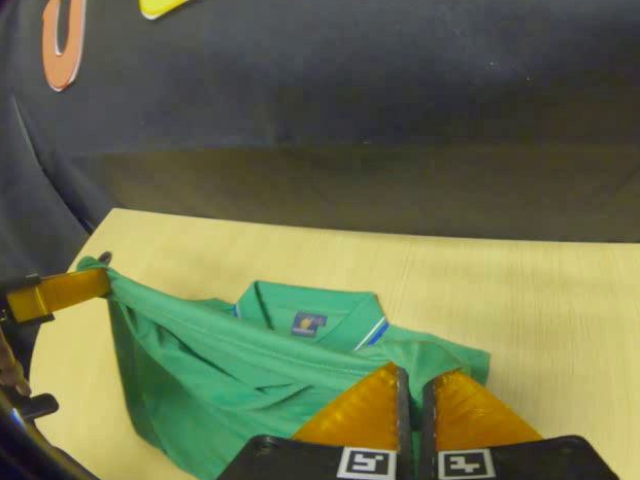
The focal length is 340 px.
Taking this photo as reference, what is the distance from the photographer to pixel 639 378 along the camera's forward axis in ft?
0.56

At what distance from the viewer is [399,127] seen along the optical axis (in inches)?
9.11

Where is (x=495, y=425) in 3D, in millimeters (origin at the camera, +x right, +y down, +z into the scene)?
(48, 68, 76)

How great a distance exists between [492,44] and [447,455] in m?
0.22

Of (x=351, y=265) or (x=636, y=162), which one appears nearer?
(x=636, y=162)

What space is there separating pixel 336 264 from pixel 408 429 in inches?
12.56

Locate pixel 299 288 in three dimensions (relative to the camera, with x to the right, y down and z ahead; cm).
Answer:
(-2.6, 6.4, 38.1)

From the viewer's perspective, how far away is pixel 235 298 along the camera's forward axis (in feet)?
1.34

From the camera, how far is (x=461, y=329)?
292 millimetres

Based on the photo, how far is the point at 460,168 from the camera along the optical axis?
0.824 ft

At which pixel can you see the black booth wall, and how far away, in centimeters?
[429, 97], 19.7 centimeters

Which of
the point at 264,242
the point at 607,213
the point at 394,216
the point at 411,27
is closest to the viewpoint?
the point at 411,27

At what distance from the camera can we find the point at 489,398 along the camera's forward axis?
0.09 metres

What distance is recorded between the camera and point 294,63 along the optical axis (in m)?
0.21

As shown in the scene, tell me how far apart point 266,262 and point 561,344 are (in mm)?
365

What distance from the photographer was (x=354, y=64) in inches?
7.75

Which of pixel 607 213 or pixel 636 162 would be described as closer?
pixel 636 162

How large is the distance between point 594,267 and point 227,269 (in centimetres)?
46.6
